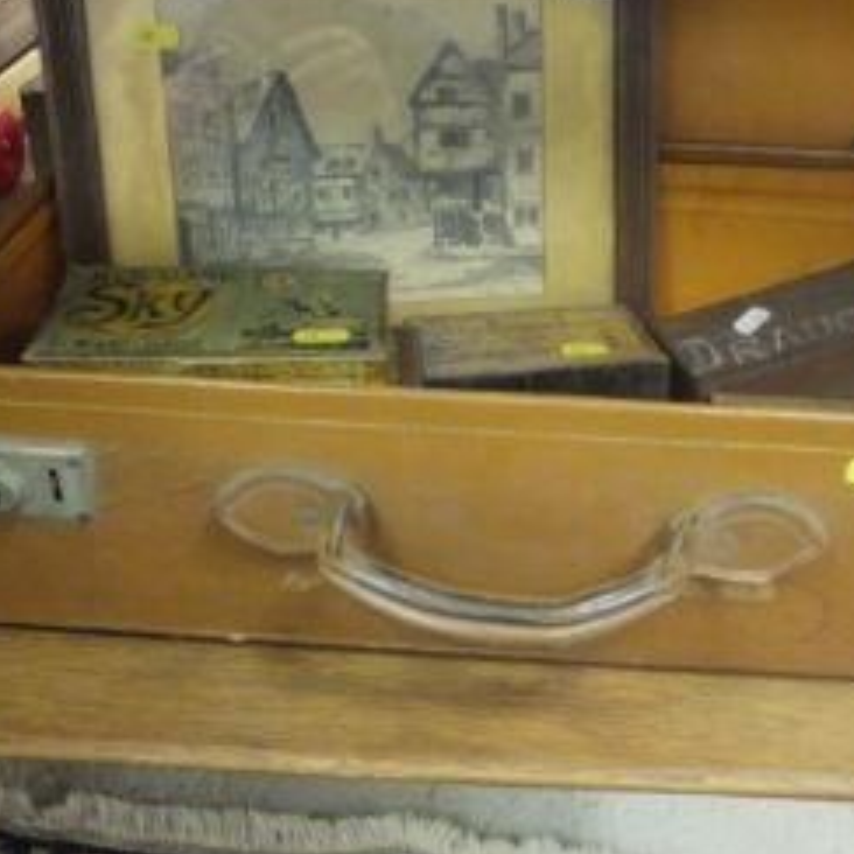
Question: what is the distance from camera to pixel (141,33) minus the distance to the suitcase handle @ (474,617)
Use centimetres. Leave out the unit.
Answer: 18.5

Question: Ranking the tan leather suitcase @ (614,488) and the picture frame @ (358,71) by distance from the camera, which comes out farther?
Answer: picture frame

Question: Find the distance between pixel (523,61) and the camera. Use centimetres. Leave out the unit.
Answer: 105.3

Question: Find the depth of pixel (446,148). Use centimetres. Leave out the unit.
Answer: 106.5

